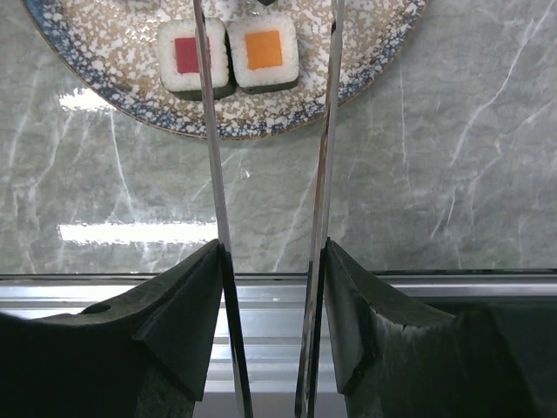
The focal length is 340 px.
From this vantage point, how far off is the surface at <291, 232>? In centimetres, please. Depth: 25.3 centimetres.
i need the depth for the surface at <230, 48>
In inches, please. It's 8.1 inches away.
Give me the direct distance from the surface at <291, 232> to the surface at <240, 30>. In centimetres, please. roughly 13.7 centimetres
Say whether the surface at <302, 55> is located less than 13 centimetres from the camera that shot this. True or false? false
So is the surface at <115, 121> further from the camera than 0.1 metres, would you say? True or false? true
